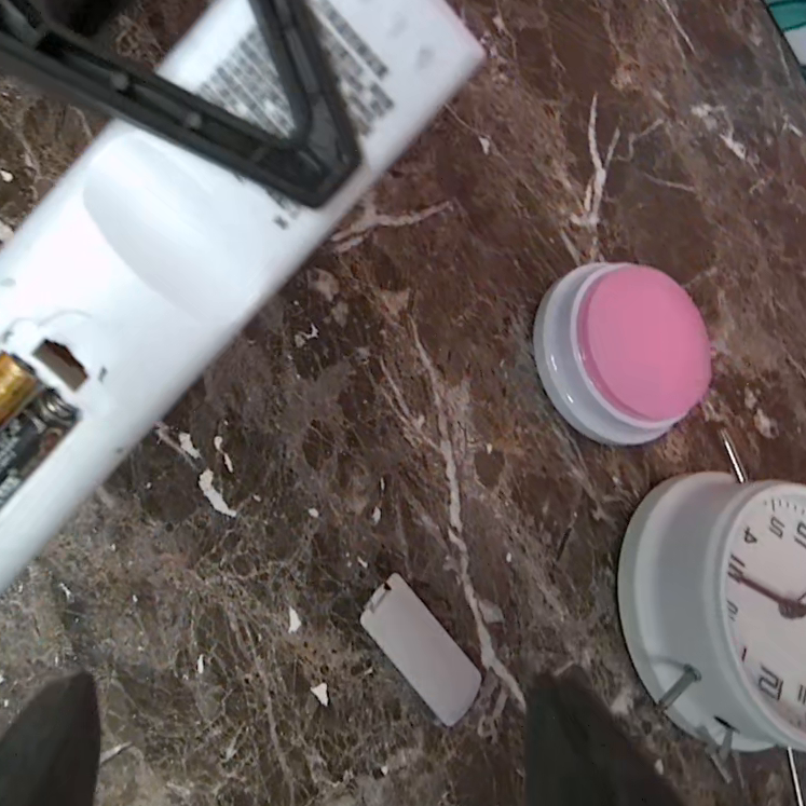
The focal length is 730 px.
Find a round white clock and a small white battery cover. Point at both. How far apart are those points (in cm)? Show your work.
Round white clock: pixel (760, 610), depth ≈ 31.4 cm
Small white battery cover: pixel (422, 664), depth ≈ 30.2 cm
Difference in the image plane ≈ 14.9 cm
Depth difference = 31.4 - 30.2 = 1.2 cm
Distance = sqrt(difference in the image plane^2 + depth difference^2) = sqrt(14.9^2 + 1.2^2) = 14.9 cm
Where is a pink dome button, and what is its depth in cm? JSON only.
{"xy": [625, 354], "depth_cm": 34.0}
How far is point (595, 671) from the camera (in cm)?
33.0
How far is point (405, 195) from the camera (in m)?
0.365
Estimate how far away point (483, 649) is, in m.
0.318
